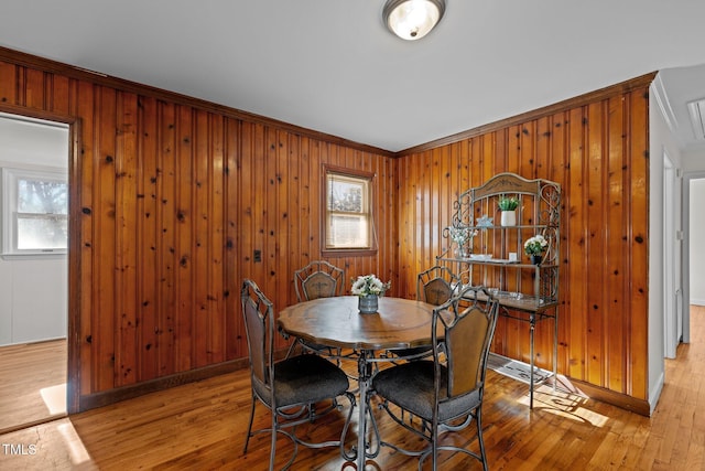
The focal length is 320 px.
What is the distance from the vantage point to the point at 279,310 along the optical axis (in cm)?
354

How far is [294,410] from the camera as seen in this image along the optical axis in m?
2.50

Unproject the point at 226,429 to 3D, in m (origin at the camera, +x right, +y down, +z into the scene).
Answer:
(-0.88, 1.35, 2.26)

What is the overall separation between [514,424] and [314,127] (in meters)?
3.34

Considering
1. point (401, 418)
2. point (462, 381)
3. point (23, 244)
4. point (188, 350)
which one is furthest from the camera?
point (23, 244)

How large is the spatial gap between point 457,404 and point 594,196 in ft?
7.17

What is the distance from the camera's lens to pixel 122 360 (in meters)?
2.66

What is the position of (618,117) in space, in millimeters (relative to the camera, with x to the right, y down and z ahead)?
(2156, -955, 2625)

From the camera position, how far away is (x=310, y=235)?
3814 mm

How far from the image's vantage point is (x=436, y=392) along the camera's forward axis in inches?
65.8

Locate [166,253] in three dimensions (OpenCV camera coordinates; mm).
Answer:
(-1644, 156, 2869)

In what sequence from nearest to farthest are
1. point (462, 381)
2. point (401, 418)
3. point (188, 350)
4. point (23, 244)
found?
point (462, 381) < point (401, 418) < point (188, 350) < point (23, 244)

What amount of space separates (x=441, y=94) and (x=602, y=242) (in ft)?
6.05

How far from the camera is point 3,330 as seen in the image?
12.8 feet

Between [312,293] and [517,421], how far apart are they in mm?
1985

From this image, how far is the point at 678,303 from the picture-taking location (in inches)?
156

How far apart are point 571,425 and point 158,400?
318 centimetres

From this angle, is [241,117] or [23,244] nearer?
[241,117]

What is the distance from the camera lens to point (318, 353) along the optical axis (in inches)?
86.1

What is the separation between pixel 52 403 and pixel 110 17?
287cm

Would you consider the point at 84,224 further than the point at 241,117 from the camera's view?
No

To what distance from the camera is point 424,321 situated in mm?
2182

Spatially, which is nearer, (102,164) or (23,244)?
(102,164)
